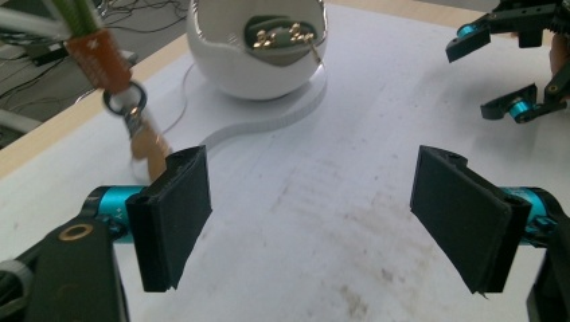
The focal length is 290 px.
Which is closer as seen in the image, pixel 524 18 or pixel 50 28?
pixel 50 28

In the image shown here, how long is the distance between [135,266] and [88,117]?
220 millimetres

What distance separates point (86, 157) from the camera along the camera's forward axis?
0.29 metres

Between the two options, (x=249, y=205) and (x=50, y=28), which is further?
(x=249, y=205)

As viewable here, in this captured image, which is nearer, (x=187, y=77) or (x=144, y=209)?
(x=144, y=209)

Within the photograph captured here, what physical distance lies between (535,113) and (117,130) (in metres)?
0.39

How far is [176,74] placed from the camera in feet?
1.20

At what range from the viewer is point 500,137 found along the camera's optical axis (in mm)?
277

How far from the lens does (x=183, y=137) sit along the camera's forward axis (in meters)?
0.28

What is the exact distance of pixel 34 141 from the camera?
326mm

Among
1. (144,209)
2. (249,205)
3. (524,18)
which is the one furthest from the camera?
(524,18)

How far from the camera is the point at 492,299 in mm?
189

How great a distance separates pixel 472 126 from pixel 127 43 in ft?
6.17

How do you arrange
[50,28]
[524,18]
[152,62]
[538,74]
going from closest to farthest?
1. [50,28]
2. [524,18]
3. [538,74]
4. [152,62]

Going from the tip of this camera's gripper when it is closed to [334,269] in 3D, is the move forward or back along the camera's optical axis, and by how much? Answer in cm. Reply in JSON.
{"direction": "forward", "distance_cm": 9.3}

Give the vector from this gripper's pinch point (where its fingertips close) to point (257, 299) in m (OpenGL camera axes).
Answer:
(-0.028, -0.086, -0.082)

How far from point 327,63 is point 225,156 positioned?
18.6cm

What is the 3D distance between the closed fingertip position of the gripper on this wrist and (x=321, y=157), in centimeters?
16.0

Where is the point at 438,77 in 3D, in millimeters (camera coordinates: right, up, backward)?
(181, 99, -342)

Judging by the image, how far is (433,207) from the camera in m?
0.10

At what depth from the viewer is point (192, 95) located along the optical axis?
319 mm

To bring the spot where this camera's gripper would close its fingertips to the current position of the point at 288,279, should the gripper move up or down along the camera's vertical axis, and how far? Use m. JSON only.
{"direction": "down", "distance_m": 0.075}

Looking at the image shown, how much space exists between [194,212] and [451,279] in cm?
18.8

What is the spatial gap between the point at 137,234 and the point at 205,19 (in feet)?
0.77

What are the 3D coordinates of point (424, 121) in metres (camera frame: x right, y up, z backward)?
(0.141, 0.041, -0.296)

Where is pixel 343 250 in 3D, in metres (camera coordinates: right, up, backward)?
(0.043, -0.066, -0.214)

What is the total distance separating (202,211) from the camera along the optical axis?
98 millimetres
